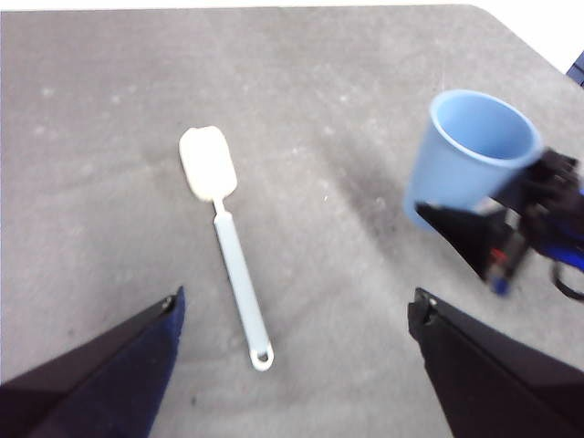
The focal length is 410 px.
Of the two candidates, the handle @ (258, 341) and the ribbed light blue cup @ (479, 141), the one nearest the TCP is the handle.
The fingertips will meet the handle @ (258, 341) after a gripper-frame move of 38 mm left, 170 mm down and 207 mm forward.
